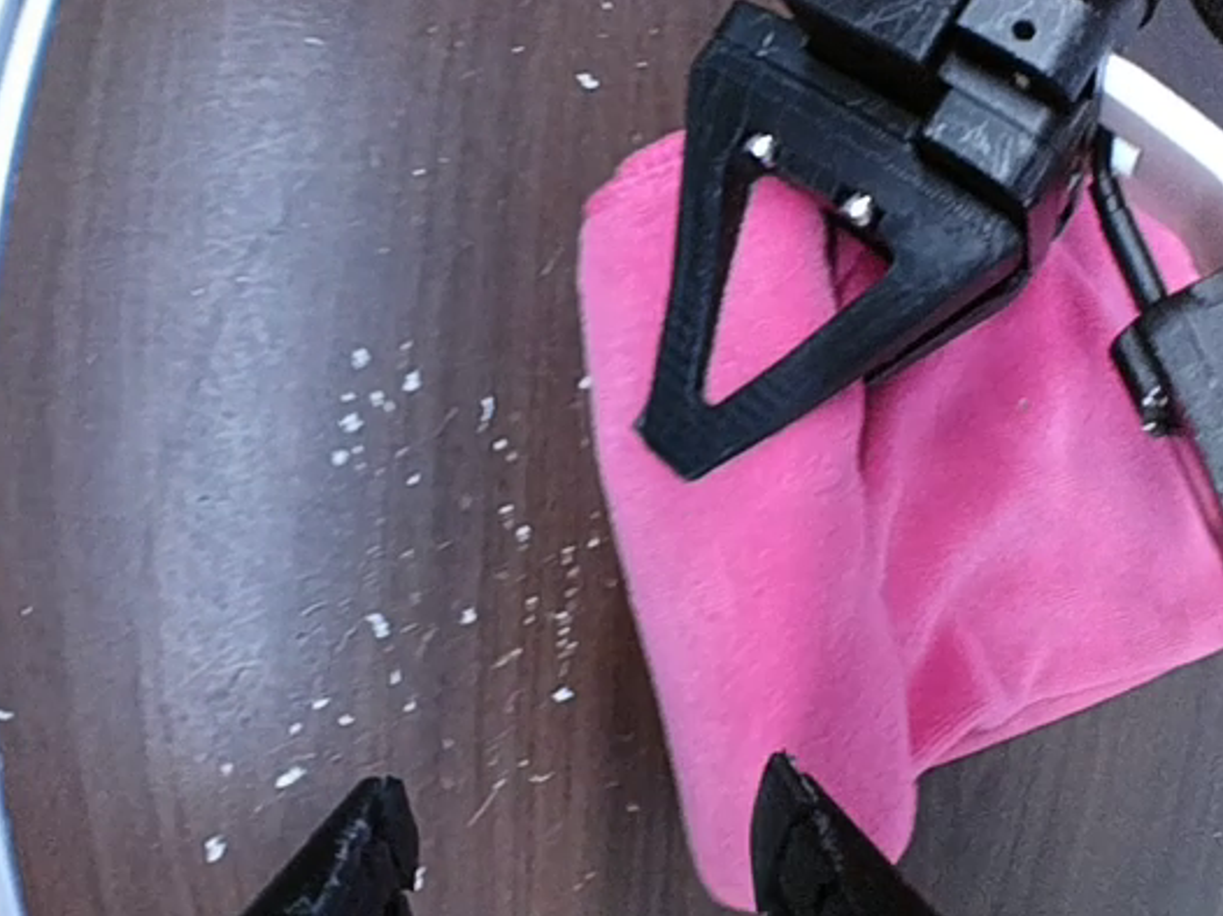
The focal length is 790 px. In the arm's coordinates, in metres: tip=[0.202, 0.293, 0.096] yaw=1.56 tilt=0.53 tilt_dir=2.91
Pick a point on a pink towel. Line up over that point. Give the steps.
Pink towel: pixel (963, 556)
Where the gripper would land: (539, 668)
Gap right in the picture ≈ 0.101 m
Gap up in the picture ≈ 0.022 m
Picture right, in the arm's axes = (cos(yaw), sin(yaw)) = (cos(1.56), sin(1.56)) = (0.011, 1.000)
Picture up, in the arm's axes = (-sin(yaw), cos(yaw)) = (-1.000, 0.011)
Move = gap right × picture right + gap up × picture up = 0.101 × (0.011, 1.000) + 0.022 × (-1.000, 0.011) = (-0.021, 0.101) m
New position = tip + move = (0.202, 0.293) + (-0.021, 0.101) = (0.181, 0.394) m
Length of the move = √((-0.021)² + 0.101²) = 0.103 m
Lined up before the move (within 0.02 m)? 0.103 ≥ 0.02, so no
